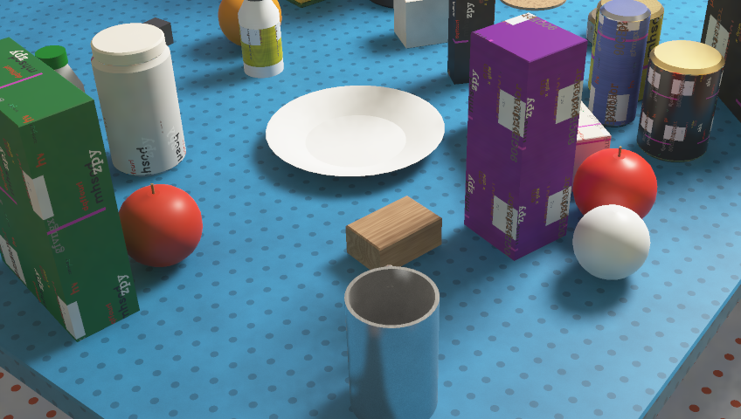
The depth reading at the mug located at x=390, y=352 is 68.2 centimeters.
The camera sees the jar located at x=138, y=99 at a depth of 97.0 centimeters.
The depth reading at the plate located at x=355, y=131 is 108.7 centimeters.
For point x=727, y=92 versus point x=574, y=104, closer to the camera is point x=574, y=104.
